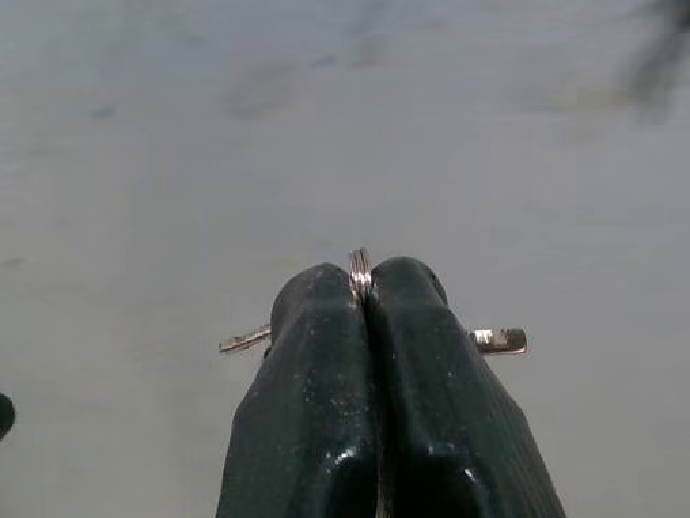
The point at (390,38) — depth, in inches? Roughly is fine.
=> I'd estimate 19 inches.
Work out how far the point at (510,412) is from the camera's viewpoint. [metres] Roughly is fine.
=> The point at (510,412) sits about 0.06 metres away.
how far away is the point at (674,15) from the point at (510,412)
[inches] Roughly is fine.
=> roughly 19 inches
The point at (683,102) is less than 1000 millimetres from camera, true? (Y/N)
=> Y
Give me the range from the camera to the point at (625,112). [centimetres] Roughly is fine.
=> Close to 48 centimetres.
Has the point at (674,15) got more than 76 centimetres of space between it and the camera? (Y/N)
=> N
